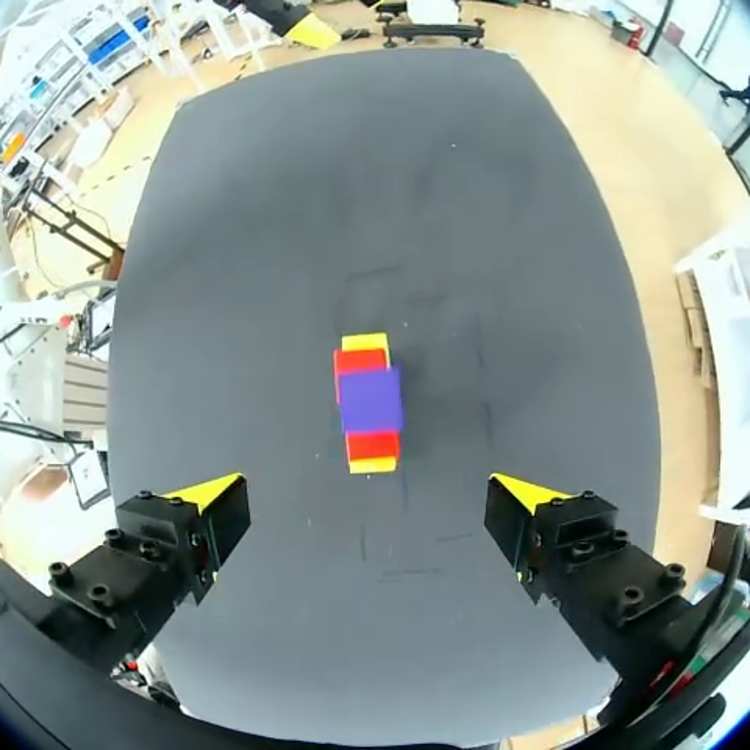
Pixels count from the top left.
true width of the purple cube	35 millimetres.
depth to the purple cube	187 millimetres.
